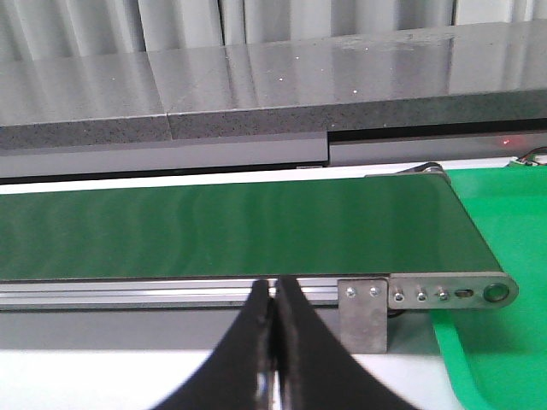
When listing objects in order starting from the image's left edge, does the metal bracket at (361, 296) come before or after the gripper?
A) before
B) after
B
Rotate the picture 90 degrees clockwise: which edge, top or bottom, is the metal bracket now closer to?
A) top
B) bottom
B
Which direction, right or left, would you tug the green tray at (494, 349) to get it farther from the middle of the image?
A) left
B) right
B
